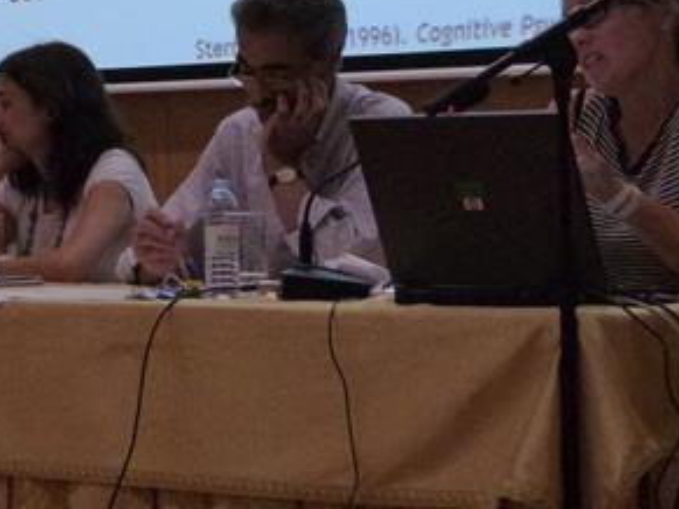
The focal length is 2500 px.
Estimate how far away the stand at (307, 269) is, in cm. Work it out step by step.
Endpoints: (349, 164), (349, 300)
True size: about 22.3 cm
Size in pixels = 300 - 164 = 136 px
Depth = focal length * true size / size in pixels = 2500 * 22.3 / 136 = 409.9 cm
